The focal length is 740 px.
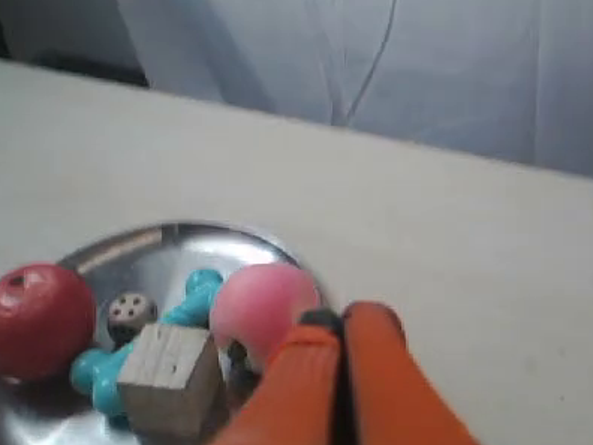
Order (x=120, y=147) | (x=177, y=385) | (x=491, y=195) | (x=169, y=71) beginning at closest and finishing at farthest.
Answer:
(x=177, y=385) < (x=491, y=195) < (x=120, y=147) < (x=169, y=71)

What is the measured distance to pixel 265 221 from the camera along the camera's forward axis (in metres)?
0.681

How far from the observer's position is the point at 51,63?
4.421 feet

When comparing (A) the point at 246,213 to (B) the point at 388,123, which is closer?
(A) the point at 246,213

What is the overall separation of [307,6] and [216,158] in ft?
0.806

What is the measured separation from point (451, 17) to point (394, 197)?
236 millimetres

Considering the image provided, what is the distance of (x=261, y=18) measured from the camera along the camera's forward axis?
0.939 m

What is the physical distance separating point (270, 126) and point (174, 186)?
0.132 m

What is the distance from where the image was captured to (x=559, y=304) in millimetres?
555

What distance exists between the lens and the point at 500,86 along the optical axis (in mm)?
800

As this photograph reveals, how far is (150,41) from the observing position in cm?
109.7

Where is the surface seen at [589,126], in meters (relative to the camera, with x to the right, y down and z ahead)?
(0.313, -0.102, 0.769)

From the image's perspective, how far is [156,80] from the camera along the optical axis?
1.139 metres

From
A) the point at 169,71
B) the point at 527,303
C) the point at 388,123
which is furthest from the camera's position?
the point at 169,71

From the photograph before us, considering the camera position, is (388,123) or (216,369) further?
(388,123)

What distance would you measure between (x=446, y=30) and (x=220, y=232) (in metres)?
0.349

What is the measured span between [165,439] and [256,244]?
18.8 centimetres

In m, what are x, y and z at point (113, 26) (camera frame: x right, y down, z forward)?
(-0.292, -0.313, 1.183)

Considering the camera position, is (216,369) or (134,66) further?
(134,66)

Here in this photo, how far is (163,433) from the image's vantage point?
52.0 cm

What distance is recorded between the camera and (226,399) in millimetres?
536

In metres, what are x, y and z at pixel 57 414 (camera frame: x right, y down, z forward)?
(-0.165, 0.133, 0.543)

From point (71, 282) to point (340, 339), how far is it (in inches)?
19.21
